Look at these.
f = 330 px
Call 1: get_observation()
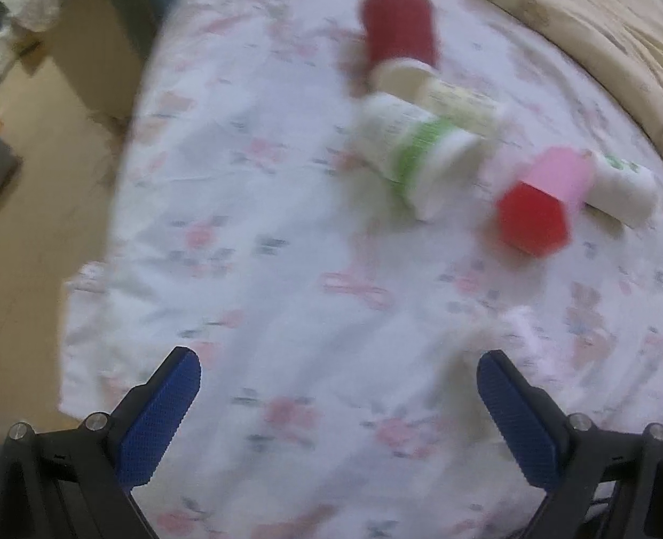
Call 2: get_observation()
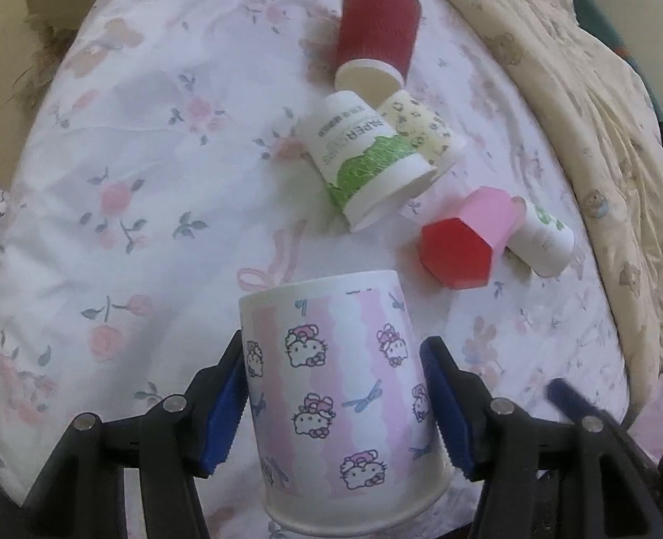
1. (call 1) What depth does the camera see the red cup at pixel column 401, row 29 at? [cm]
24.2
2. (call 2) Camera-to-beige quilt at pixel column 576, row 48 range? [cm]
53.4
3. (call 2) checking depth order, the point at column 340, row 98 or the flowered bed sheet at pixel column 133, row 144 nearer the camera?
flowered bed sheet at pixel column 133, row 144
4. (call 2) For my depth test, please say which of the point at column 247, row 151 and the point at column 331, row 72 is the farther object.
point at column 331, row 72
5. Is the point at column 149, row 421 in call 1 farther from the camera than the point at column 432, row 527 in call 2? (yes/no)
no
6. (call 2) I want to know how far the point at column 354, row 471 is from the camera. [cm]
7.3
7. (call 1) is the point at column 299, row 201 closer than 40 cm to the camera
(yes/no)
yes
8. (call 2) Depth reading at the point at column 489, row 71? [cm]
38.6
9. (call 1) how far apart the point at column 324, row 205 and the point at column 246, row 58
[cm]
18.7
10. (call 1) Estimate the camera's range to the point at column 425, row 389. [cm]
20.2
